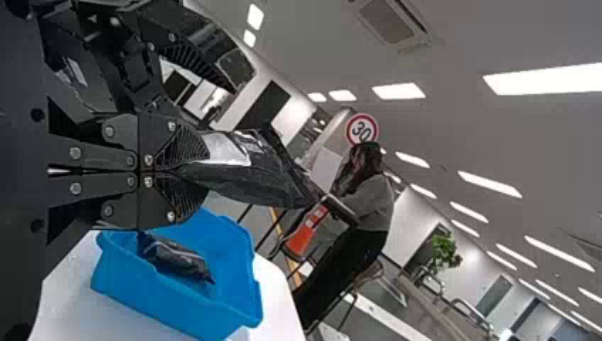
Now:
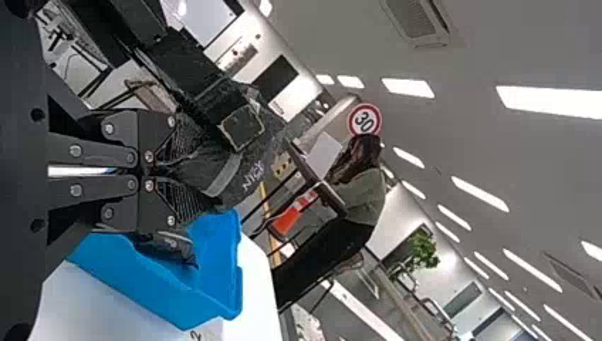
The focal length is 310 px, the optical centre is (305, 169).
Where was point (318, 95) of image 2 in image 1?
[313, 114]
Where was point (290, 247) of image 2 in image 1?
[308, 266]
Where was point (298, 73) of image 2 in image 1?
[291, 95]
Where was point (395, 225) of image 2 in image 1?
[410, 228]
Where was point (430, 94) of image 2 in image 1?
[422, 95]
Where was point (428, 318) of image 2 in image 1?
[461, 320]
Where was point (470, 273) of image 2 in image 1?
[496, 267]
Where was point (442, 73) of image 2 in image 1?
[429, 72]
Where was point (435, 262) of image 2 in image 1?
[457, 260]
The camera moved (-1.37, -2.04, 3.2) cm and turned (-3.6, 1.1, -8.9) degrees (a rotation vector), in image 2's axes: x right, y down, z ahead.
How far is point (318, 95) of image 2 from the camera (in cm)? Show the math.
In image 1: (313, 114)
Lens distortion: small
Without the rotation = (313, 114) rotated by (3.6, -1.1, 8.9) degrees = (317, 95)
Disparity in x = 317 - 318 = -1 px, too small to triangulate
Depth ≈ 705.6 cm
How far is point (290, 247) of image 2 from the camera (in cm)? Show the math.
In image 1: (308, 266)
Lens distortion: small
Without the rotation = (308, 266) rotated by (3.6, -1.1, 8.9) degrees = (289, 244)
Disparity in y = 244 - 247 = -3 px, too small to triangulate
Depth ≈ 322.2 cm
